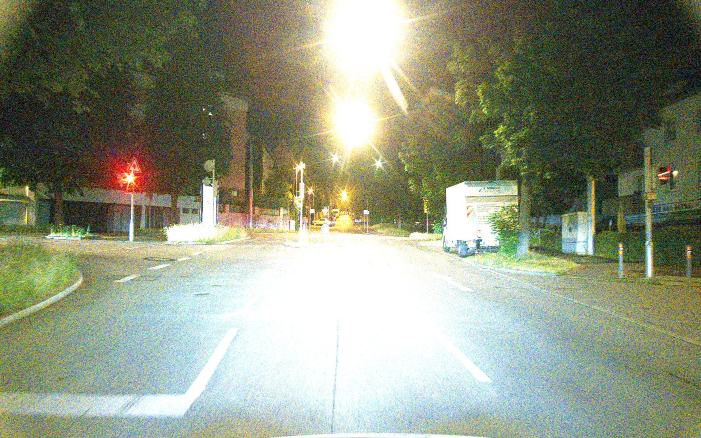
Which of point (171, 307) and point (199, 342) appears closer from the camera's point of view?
point (199, 342)

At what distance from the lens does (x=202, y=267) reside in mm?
17457

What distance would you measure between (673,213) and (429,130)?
1476cm

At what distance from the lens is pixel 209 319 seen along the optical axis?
8647mm

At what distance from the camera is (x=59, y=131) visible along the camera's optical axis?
1284 inches

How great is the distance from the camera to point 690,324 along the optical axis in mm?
8879

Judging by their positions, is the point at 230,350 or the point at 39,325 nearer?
the point at 230,350

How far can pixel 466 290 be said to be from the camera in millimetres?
13200

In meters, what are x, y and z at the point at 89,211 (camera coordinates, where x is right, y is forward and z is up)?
(-23.56, 51.99, 0.36)

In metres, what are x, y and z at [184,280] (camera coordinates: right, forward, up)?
(-3.99, 13.71, -1.45)

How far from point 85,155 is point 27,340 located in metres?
29.5

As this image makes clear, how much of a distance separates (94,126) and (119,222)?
1994 centimetres

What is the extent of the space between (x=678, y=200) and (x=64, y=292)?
107 ft

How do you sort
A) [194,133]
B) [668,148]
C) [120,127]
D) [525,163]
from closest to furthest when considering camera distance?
[525,163], [668,148], [120,127], [194,133]

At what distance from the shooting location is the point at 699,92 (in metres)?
31.0

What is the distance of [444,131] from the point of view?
34903 millimetres

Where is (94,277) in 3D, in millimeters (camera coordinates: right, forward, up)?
(-6181, 13915, -1388)

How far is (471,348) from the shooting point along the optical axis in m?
7.15

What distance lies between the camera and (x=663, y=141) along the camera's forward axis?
114 ft

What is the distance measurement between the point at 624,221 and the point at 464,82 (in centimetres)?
1554

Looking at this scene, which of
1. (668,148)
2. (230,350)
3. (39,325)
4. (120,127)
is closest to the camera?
(230,350)

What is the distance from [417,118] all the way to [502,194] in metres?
14.5

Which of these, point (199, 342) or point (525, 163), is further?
point (525, 163)
